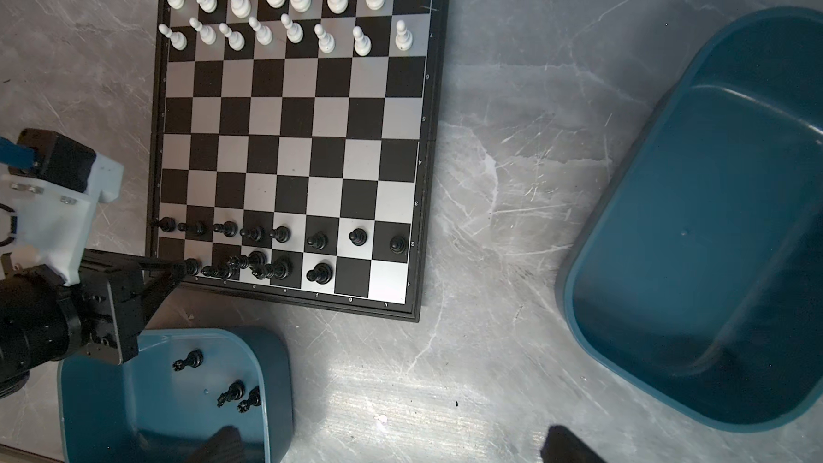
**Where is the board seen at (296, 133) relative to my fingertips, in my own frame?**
Left 9.2 centimetres, up 5.7 centimetres, forward 27.4 centimetres.

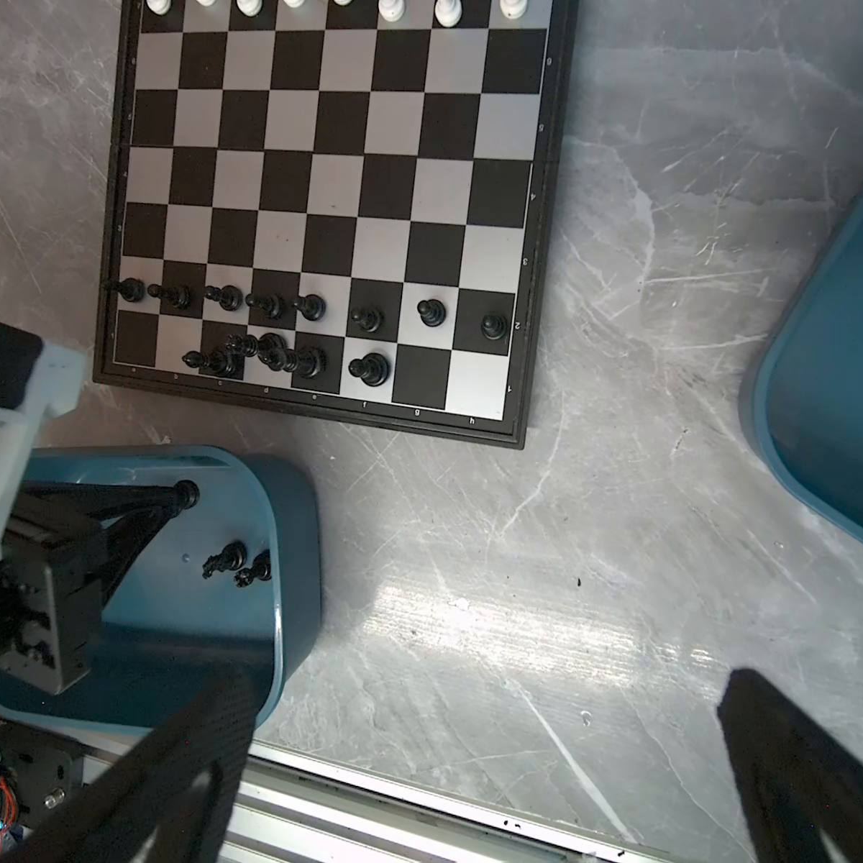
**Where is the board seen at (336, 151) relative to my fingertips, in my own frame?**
Left 9.1 centimetres, up 9.0 centimetres, forward 28.7 centimetres.

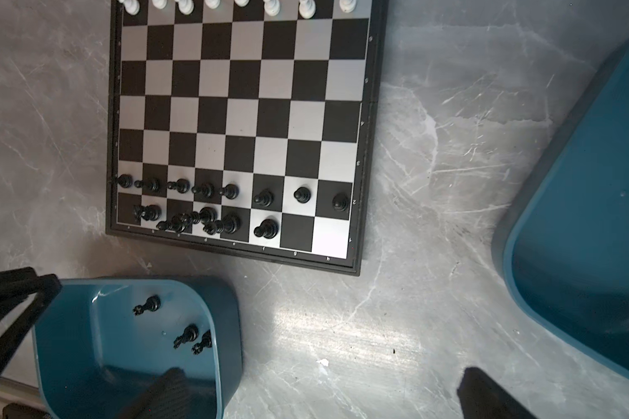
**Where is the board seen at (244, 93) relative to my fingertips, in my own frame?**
Left 7.8 centimetres, up 6.8 centimetres, forward 26.0 centimetres.

